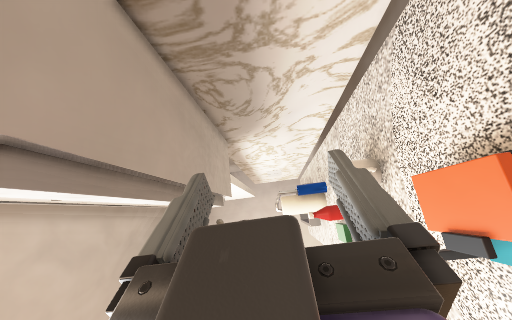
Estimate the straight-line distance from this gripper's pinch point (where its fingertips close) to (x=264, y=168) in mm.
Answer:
1564

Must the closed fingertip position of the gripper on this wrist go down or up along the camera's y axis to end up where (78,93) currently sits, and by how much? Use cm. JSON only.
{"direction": "up", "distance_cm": 9.3}

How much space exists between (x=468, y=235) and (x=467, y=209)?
0.03 m

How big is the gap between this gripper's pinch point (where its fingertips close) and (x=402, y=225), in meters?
0.10

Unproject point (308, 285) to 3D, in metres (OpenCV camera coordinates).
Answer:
(0.010, 0.024, 0.038)

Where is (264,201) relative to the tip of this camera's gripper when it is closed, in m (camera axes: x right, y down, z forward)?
(0.129, 0.658, 3.049)

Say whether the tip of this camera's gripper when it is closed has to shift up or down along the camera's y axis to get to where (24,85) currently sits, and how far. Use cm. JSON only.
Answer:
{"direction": "up", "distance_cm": 8.3}

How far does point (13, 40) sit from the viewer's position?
18.2cm

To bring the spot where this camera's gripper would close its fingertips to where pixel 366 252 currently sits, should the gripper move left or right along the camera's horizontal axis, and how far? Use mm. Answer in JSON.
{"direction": "right", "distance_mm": 26}

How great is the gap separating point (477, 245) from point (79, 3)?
0.57m

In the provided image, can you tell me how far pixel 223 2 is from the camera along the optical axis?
353 millimetres

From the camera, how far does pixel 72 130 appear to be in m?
0.22

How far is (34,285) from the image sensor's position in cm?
119.6

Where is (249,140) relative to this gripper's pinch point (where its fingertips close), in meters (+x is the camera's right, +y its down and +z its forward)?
(-0.042, -0.114, 0.869)

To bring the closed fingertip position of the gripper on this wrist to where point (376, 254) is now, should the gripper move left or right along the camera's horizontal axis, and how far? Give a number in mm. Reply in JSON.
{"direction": "right", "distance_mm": 29}

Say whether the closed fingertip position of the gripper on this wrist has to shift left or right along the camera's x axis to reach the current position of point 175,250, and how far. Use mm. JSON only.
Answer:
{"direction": "left", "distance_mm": 48}

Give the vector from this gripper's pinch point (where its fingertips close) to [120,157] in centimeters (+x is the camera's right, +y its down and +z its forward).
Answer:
(-20.6, -1.7, 13.2)

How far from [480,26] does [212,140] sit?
686mm

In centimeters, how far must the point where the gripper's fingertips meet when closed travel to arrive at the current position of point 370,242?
9.8

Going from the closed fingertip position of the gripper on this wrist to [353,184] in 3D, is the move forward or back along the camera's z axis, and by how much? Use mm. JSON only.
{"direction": "back", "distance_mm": 51}
